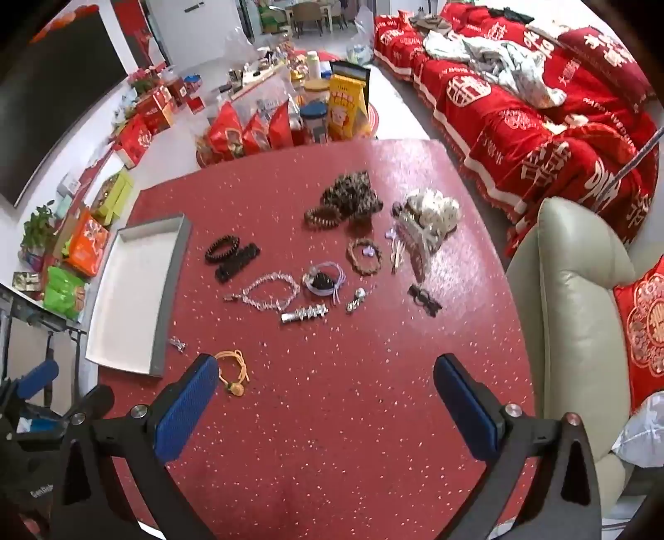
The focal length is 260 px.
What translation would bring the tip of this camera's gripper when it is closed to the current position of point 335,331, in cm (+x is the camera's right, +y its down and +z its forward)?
(1.3, 2.7, 20.5)

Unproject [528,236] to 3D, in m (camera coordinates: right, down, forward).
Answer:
(0.631, -0.146, 0.594)

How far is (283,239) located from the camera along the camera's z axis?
401 mm

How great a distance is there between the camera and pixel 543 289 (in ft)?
1.584

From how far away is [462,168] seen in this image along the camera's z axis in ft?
3.590

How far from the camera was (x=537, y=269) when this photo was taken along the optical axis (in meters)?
0.535

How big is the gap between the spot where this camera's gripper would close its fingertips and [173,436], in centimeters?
8.6

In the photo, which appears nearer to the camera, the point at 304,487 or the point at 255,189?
the point at 304,487

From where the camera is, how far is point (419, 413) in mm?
278

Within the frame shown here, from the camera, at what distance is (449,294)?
0.339 metres

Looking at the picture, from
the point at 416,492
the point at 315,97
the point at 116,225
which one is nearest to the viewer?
the point at 416,492

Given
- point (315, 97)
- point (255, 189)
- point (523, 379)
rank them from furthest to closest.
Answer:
1. point (315, 97)
2. point (255, 189)
3. point (523, 379)

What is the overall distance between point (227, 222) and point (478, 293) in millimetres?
437

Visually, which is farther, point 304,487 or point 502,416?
point 304,487

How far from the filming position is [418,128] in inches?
53.04

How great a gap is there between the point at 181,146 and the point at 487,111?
6.680 ft

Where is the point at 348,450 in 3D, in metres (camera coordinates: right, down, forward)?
(0.029, 0.207, 0.267)

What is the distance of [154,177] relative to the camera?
4.705 feet

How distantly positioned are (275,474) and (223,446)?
0.081 metres

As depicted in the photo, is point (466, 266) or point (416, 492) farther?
point (466, 266)

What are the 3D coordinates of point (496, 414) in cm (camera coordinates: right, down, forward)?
(5.6, 4.2, 6.1)

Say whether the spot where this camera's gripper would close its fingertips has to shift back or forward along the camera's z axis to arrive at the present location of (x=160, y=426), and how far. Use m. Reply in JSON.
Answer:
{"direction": "back", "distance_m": 0.071}

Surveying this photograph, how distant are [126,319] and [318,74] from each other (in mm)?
1084

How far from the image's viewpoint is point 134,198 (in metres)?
1.374

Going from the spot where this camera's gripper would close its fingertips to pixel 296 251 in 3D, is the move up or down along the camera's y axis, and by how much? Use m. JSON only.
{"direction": "up", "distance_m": 0.085}

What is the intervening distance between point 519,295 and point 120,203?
7.370 ft

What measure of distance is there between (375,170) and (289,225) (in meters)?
0.200
